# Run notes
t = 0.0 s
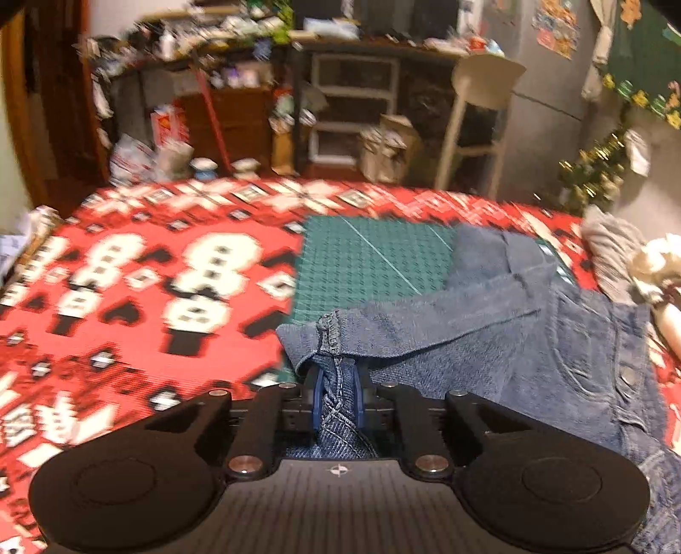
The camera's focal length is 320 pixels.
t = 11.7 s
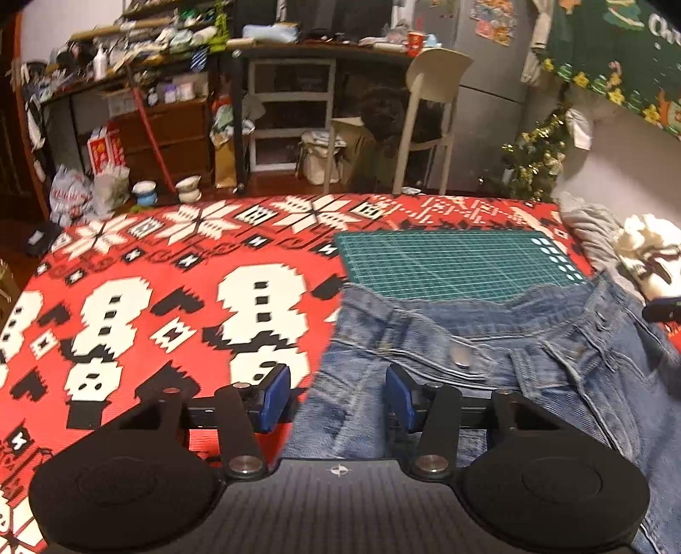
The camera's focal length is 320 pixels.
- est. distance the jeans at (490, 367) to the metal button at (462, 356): 2.1 cm
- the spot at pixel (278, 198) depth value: 35.7 cm
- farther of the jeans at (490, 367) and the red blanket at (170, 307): the red blanket
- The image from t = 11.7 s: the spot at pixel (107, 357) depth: 17.8 cm
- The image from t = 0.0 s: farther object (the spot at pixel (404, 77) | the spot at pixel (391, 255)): the spot at pixel (404, 77)
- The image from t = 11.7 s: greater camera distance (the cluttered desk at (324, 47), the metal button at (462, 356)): the cluttered desk
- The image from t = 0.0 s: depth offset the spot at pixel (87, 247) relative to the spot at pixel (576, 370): 8.6 cm
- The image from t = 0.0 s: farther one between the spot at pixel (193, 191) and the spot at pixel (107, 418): the spot at pixel (193, 191)
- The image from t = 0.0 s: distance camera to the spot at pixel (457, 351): 18.1 cm
